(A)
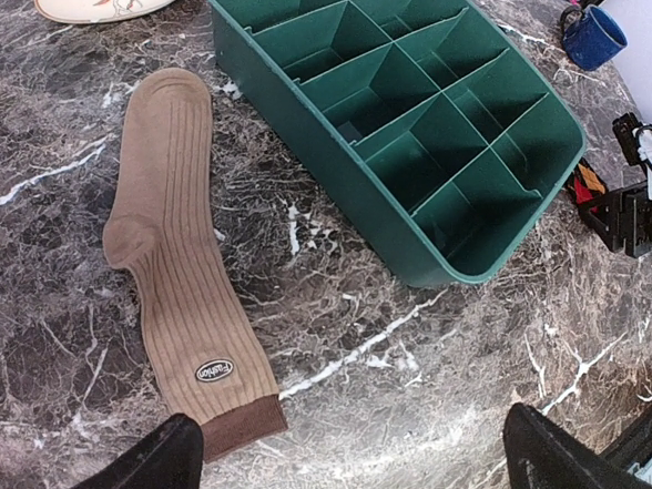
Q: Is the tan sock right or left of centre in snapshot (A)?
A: left
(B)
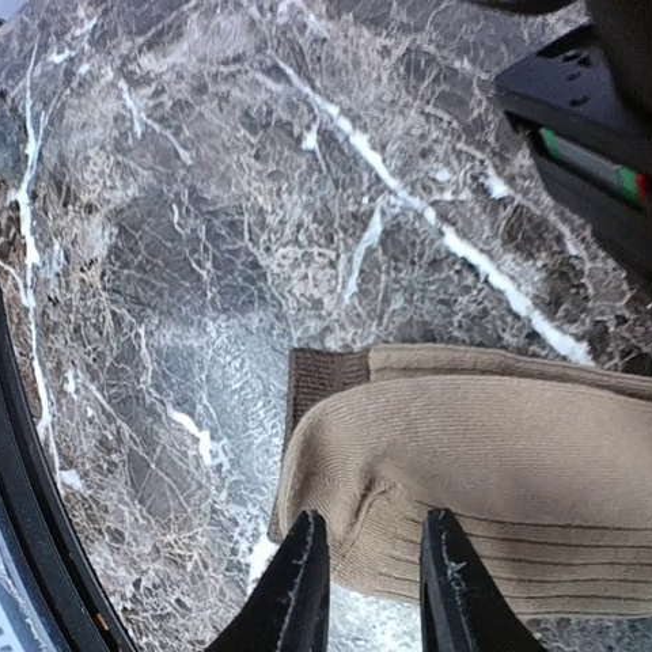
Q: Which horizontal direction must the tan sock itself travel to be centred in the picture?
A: left
